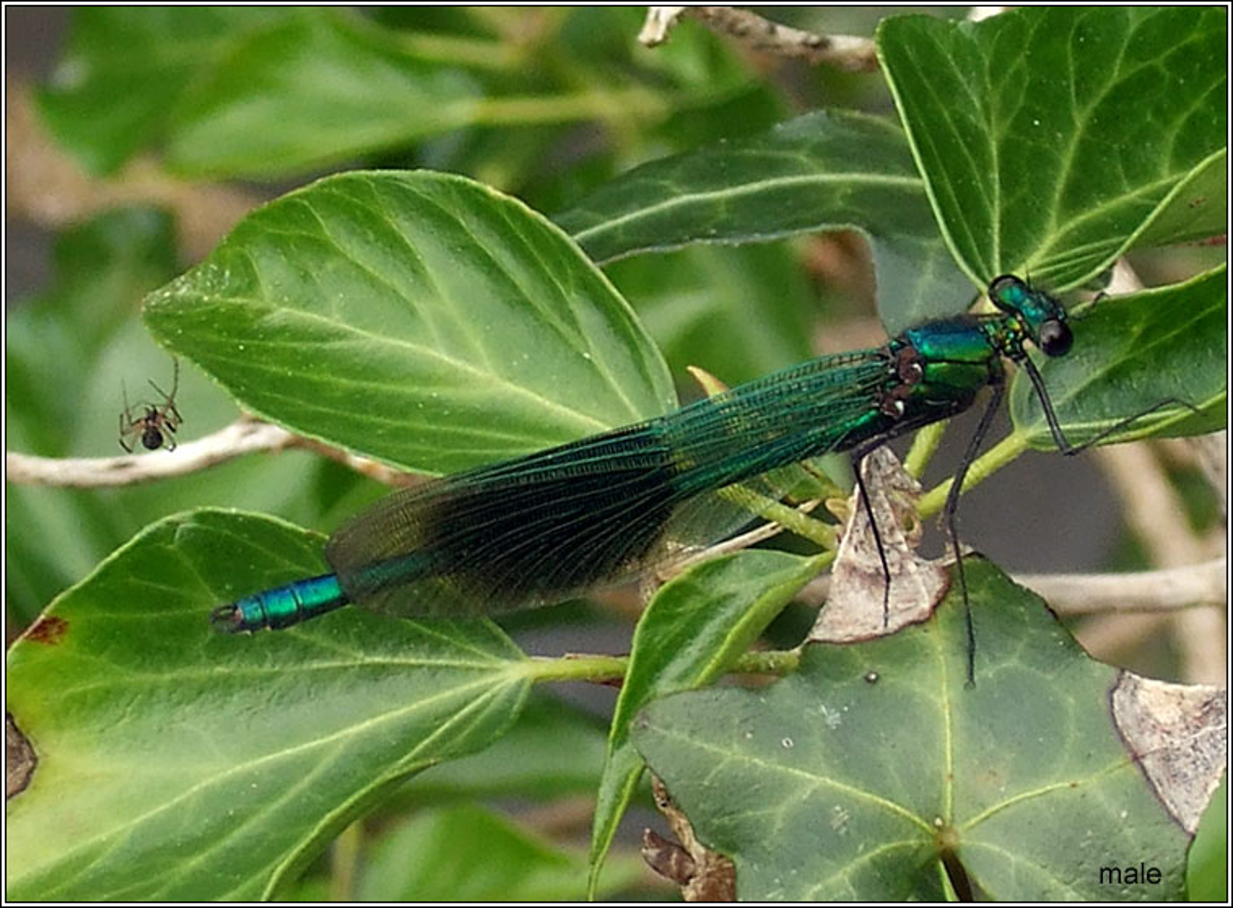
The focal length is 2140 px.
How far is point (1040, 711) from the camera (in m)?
0.09
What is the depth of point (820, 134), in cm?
11.6
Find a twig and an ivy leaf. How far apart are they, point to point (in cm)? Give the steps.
Twig: at (766, 36), depth ~ 11.2 cm
Ivy leaf: at (413, 323), depth ~ 10.5 cm
Gap in the image plane ~ 2.4 cm
Depth gap = 11.2 - 10.5 = 0.7 cm
Straight-line distance = sqrt(gap in the image plane**2 + depth gap**2) = sqrt(2.4**2 + 0.7**2) = 2.5 cm
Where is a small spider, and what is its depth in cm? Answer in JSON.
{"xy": [152, 419], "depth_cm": 12.8}
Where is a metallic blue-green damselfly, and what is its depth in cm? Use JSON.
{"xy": [661, 477], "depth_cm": 11.8}
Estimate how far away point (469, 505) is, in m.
0.11
